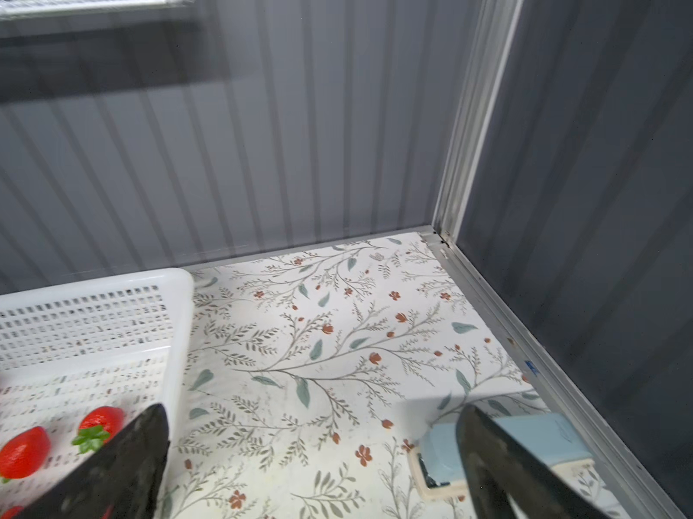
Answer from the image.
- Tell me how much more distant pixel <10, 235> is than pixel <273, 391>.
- Roughly 5.3 centimetres farther from the camera.
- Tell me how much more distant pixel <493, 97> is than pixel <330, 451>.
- Roughly 15.2 centimetres farther from the camera.
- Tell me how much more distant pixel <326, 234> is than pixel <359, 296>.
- Roughly 10.2 centimetres farther from the camera.
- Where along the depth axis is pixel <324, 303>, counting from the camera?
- That's 45.3 centimetres.
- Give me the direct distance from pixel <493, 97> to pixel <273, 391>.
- ~49.8 centimetres
